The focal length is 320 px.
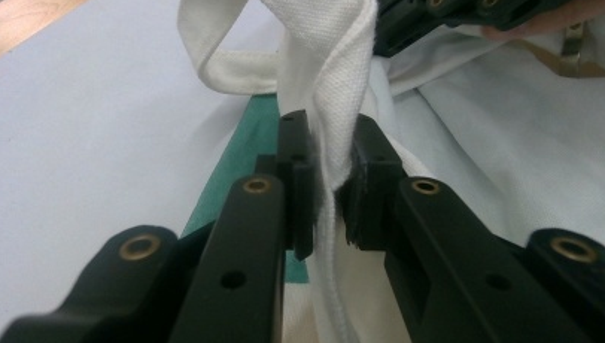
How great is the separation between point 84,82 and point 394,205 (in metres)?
0.216

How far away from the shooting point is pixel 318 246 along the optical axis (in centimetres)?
9.4

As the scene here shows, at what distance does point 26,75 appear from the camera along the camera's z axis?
0.211 m

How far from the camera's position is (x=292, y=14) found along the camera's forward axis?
98mm

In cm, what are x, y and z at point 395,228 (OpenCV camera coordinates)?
(2.4, 1.5, 8.2)

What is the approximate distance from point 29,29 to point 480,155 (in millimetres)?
347

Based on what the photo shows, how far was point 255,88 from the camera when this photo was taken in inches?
6.88

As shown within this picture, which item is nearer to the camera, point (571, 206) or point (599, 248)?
point (599, 248)

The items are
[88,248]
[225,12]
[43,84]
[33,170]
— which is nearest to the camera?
[225,12]

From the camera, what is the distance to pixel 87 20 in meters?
0.235

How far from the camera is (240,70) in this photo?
0.171m

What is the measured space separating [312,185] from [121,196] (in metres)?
0.128

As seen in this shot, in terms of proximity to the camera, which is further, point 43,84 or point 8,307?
point 43,84

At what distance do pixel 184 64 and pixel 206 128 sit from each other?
0.183 feet

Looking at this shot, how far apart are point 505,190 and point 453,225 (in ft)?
0.359

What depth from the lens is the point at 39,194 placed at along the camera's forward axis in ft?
0.560

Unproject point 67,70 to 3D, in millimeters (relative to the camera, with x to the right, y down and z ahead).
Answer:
(-156, -67, 212)

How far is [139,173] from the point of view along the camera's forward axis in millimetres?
174

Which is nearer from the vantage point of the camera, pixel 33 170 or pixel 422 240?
pixel 422 240

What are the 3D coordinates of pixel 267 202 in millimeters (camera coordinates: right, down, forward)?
(-8, 7, 74)

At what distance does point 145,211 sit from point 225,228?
0.388 ft

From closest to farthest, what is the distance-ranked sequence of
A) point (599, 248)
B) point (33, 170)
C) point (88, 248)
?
point (599, 248)
point (88, 248)
point (33, 170)

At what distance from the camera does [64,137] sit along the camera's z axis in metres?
0.187
